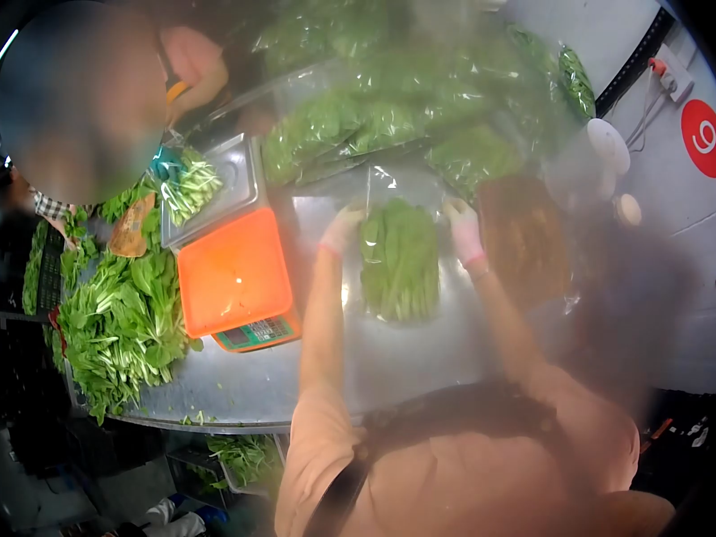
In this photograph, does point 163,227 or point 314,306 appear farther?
point 163,227

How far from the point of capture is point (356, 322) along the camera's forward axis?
25.16 inches

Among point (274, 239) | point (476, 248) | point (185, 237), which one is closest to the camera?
point (476, 248)

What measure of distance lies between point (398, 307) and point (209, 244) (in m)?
0.445

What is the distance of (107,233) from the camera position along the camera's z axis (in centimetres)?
82.8

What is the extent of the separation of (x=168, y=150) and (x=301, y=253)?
466 mm

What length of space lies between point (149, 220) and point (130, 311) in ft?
0.926

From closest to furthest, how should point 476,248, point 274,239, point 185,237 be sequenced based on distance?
point 476,248, point 274,239, point 185,237

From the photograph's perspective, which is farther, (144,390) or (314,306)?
(144,390)

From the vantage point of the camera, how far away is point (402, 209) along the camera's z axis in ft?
1.595

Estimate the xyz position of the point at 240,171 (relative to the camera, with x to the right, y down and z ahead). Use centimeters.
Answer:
(-28.9, -24.2, 61.4)

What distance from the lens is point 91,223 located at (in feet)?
2.884

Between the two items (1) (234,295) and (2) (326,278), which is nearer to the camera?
(2) (326,278)

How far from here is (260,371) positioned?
61.6 cm

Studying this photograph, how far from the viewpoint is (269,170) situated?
637 millimetres

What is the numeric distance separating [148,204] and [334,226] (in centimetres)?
76.2

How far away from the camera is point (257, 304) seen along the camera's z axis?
53.0 centimetres

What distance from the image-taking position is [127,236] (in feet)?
2.326

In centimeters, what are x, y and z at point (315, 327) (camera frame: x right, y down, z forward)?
(-6.9, 9.6, 43.9)

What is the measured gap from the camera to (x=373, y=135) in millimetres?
523

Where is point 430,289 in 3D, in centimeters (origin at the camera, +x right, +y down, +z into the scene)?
(14.2, 4.2, 53.0)

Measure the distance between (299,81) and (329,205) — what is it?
0.446m

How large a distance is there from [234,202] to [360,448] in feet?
1.939
